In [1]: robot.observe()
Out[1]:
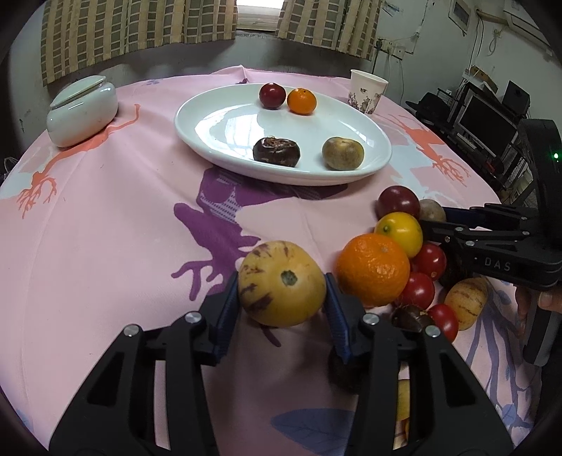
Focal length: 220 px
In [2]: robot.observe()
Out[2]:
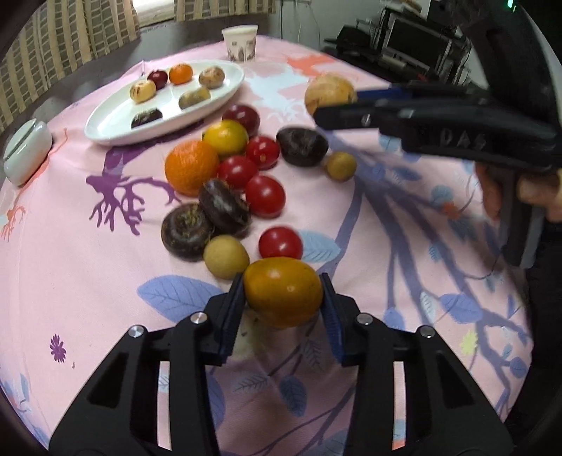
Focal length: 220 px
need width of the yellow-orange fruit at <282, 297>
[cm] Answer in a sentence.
That'd be about 3.8 centimetres.
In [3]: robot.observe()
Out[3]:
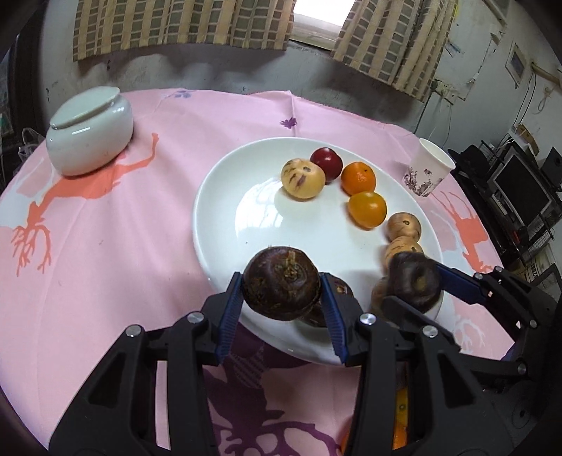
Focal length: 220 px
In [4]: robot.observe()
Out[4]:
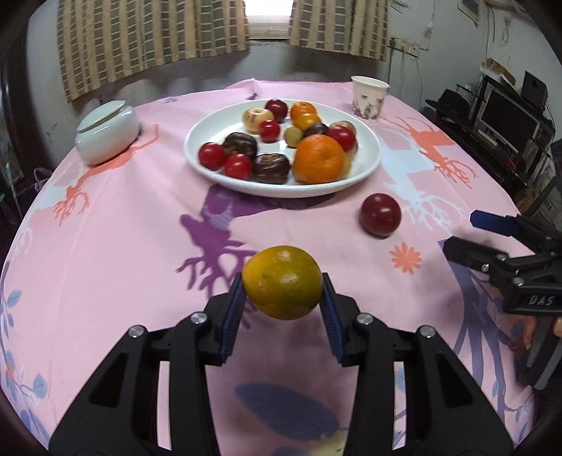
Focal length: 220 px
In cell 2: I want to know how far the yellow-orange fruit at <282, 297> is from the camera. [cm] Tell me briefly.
About 9.2 centimetres from the camera.
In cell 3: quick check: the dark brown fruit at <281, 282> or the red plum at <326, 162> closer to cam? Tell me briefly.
The dark brown fruit.
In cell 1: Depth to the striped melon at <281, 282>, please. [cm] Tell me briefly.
9.7 centimetres or so.
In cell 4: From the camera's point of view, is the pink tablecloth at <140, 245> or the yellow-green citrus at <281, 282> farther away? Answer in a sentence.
I think the pink tablecloth.
